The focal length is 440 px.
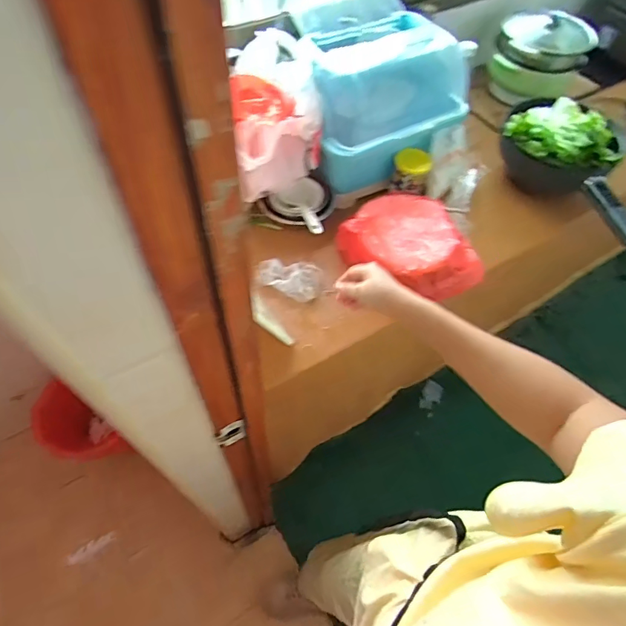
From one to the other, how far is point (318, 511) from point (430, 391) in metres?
0.683

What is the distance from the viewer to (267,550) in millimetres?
1340

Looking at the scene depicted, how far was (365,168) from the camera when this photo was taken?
39.51 inches

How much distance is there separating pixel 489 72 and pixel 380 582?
1.310 meters

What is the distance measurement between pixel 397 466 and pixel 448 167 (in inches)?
44.54

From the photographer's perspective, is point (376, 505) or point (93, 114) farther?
point (376, 505)

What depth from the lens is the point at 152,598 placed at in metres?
1.281

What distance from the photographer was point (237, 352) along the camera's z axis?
0.365m

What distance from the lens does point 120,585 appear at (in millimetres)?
1291

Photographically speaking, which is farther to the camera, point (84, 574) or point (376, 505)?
point (376, 505)

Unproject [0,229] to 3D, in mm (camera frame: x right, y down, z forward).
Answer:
(-139, -37, 189)

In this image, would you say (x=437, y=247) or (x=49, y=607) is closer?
(x=437, y=247)

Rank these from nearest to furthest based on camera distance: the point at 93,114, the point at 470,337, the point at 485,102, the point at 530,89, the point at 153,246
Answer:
the point at 93,114
the point at 153,246
the point at 470,337
the point at 530,89
the point at 485,102

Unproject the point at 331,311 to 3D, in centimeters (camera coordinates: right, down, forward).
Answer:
(3.6, -0.3, 87.6)

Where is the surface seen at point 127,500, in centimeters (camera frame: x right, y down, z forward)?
(-59.4, 60.2, 137.6)

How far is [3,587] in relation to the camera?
4.048 ft

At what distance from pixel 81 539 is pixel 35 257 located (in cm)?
145.2

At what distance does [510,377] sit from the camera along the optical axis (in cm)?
45.8

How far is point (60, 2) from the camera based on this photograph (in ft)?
0.447

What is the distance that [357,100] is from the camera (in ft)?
2.980

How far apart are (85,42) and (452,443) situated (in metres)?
1.648

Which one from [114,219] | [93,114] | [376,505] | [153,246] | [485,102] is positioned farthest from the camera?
[376,505]

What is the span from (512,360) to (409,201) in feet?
1.905
